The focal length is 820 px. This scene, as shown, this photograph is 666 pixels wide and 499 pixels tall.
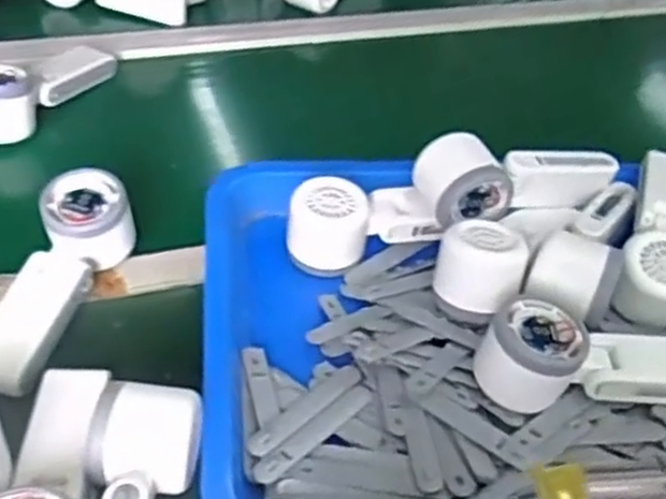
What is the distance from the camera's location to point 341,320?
568 millimetres

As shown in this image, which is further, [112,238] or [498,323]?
[112,238]

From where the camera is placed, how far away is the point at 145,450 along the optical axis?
0.446m

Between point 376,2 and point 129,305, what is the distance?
2.058ft

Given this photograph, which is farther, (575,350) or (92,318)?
(92,318)

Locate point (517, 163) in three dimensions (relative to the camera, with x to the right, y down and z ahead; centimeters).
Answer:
(13.6, -6.3, 60.5)

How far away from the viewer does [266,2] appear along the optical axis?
1049 millimetres

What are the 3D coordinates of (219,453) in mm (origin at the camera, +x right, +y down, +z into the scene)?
(-62, 112, 449)

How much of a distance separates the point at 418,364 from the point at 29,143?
0.441 metres

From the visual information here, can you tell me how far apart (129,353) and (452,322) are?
0.723ft

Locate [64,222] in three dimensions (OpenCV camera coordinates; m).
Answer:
(-0.186, -0.019, 0.565)

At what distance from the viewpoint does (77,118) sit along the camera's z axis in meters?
0.791

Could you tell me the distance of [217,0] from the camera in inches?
39.92

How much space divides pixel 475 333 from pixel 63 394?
0.269 meters

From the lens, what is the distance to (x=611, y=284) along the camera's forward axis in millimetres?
545

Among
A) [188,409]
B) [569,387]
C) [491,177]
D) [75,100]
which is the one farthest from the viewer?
[75,100]

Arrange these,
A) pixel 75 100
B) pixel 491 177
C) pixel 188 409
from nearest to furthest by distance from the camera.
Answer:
1. pixel 188 409
2. pixel 491 177
3. pixel 75 100

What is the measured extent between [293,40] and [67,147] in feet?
1.017

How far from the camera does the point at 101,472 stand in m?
0.440

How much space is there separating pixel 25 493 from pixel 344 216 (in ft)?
0.920

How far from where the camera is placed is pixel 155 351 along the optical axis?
21.64 inches

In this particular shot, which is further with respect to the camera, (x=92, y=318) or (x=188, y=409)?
(x=92, y=318)

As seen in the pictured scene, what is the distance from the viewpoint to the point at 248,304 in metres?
0.568
